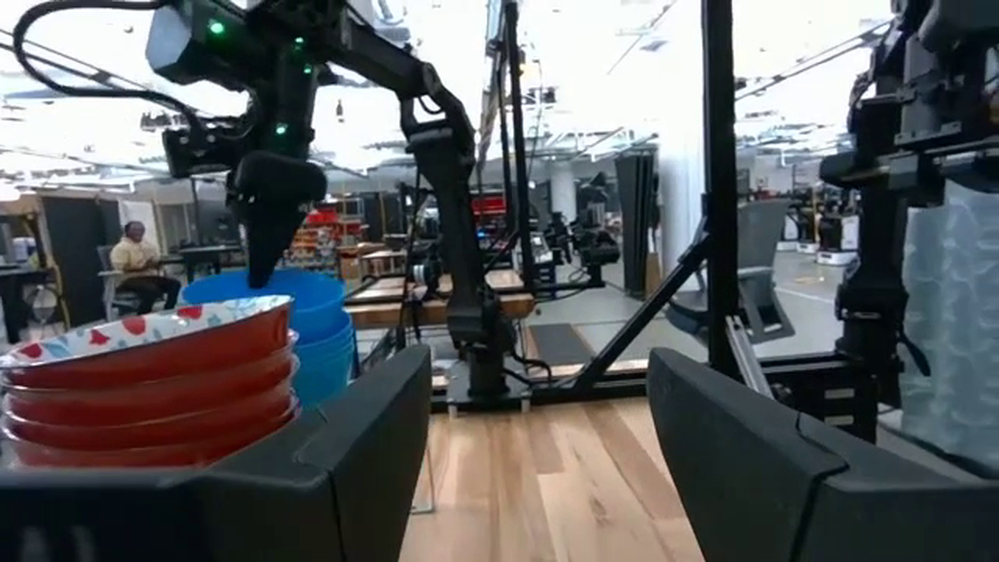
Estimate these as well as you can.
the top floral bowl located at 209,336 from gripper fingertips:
16.7 centimetres
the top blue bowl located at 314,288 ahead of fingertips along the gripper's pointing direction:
32.9 centimetres
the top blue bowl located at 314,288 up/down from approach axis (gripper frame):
10.2 centimetres down
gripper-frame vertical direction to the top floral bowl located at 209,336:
down
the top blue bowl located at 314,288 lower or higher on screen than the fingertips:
higher
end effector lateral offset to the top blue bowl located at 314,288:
18.1 centimetres to the left
